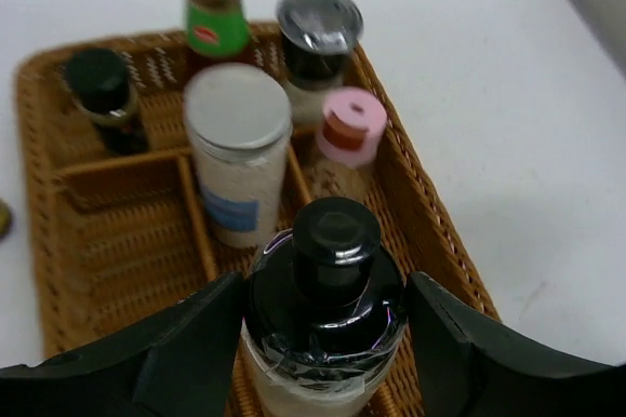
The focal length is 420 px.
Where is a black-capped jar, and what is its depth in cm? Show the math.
Position in the image: (97, 75)
Opposite edges: (85, 114), (135, 90)
Size in pixels = √((135 - 85)² + (114 - 90)²) = 55 px
Real size ≈ 3.8 cm
Distance = focal length × real size / size in pixels = 420 × 3.8 / 55 = 29.0 cm
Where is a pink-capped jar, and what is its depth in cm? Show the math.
Position in the image: (340, 163)
Opposite edges: (316, 137), (376, 153)
Size in pixels = √((376 - 316)² + (153 - 137)²) = 62 px
Real size ≈ 4.6 cm
Distance = focal length × real size / size in pixels = 420 × 4.6 / 62 = 31.2 cm
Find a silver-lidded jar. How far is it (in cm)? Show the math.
Position in the image: (320, 21)
Opposite edges: (284, 58), (351, 51)
Size in pixels = √((351 - 284)² + (58 - 51)²) = 67 px
Real size ≈ 5.0 cm
Distance = focal length × real size / size in pixels = 420 × 5.0 / 67 = 31.3 cm
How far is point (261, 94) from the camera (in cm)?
23.8
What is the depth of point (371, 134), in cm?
29.5
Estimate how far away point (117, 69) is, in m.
0.282
